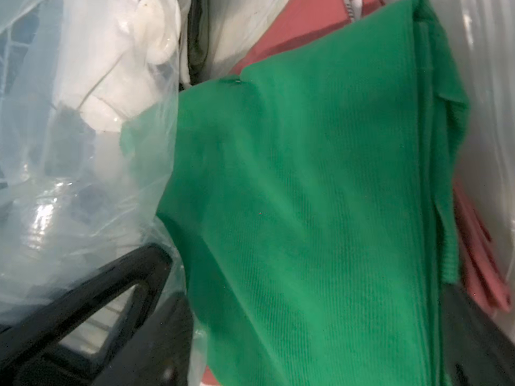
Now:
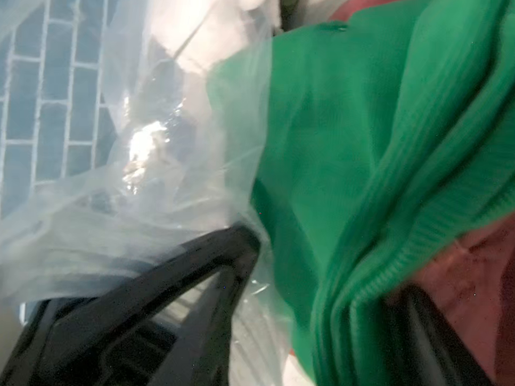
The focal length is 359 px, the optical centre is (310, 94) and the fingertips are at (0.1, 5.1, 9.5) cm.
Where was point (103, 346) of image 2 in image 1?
[16, 367]
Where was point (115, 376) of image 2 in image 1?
out of view
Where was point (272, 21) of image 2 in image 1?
[181, 75]
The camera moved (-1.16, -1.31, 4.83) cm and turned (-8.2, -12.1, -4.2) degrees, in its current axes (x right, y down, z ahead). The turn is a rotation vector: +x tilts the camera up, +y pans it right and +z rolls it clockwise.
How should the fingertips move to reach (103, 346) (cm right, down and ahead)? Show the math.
Match in image 1: (16, 367)
Lens distortion: small
Corrected for the turn = (16, 367) rotated by (8.2, 12.1, 4.2) degrees = (129, 251)
Shift in y = 251 - 346 = -95 px
Pixels from centre = 251 - 94 = 157 px
Depth = (focal length * move down - pixels from centre * move ahead) / shift = (359 * (-1.31) - 157 * 4.83) / (-95) = (-470.29 - 758.31) / (-95) = -1228.6 / (-95) = 12.9 cm
Right of the camera ~ -7.5 cm
Down from the camera ~ 8.5 cm
Offset = (right, down, depth) - fingertips = (-7.5, 8.5, 12.9) - (0.1, 5.1, 9.5) = (-7.6, 3.4, 3.4) cm
Between the fingers? no
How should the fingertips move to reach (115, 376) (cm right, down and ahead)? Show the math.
Match in image 1: out of view, so can't triangulate
Estimated depth ~ 13.3 cm
Right of the camera ~ -7.3 cm
Down from the camera ~ 9.8 cm
Offset = (right, down, depth) - fingertips = (-7.3, 9.8, 13.3) - (0.1, 5.1, 9.5) = (-7.4, 4.7, 3.8) cm
Between the fingers? no
